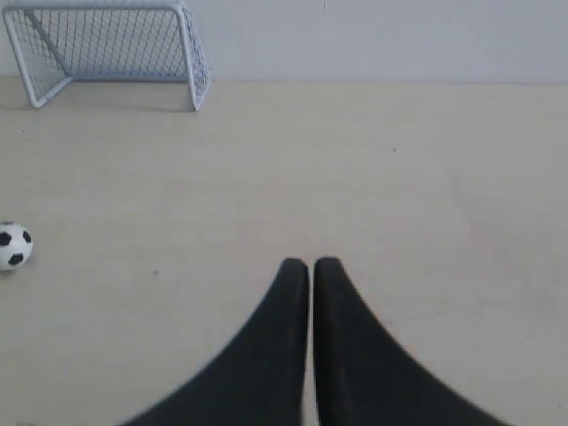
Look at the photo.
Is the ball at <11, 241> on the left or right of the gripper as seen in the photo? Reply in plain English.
Left, I think.
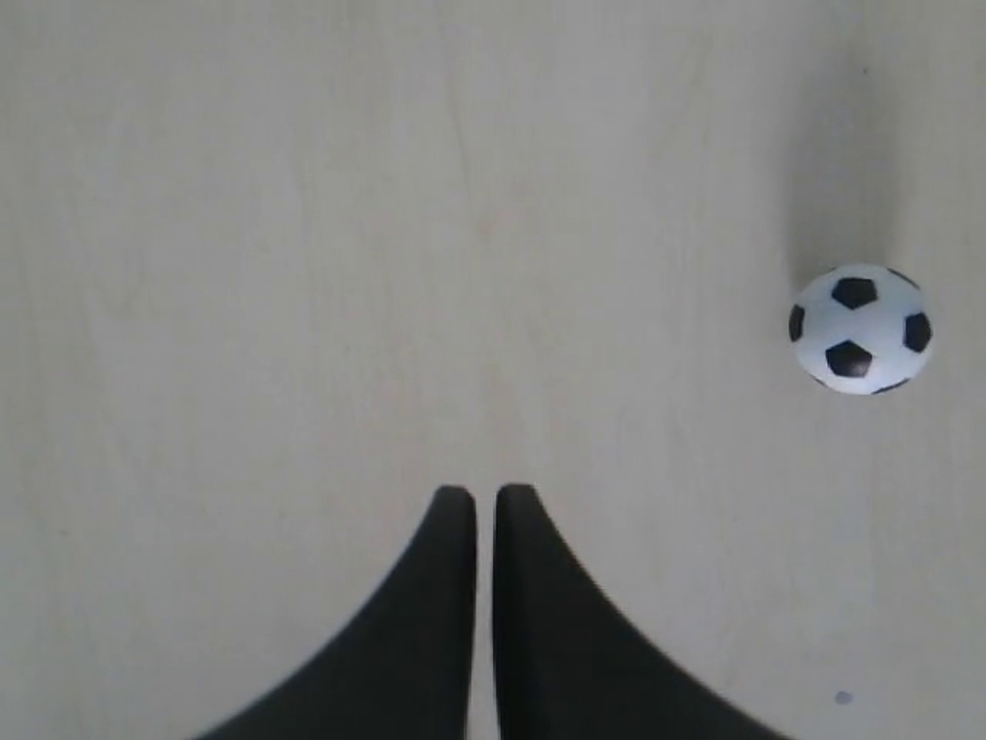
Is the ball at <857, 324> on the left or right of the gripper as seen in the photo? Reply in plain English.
Right, I think.
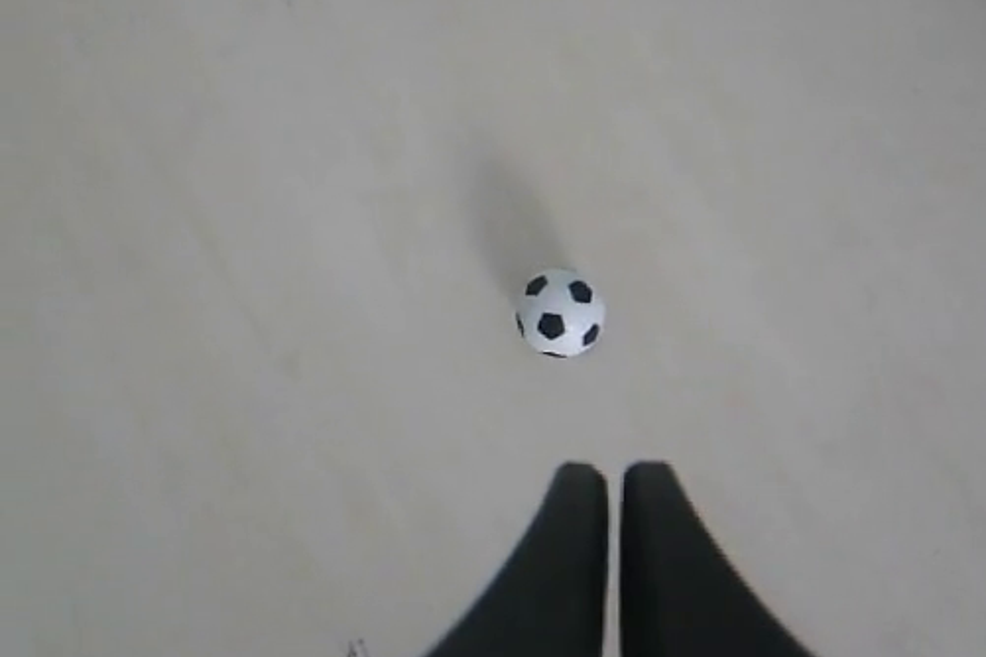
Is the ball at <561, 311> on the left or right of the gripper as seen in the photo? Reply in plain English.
Left, I think.
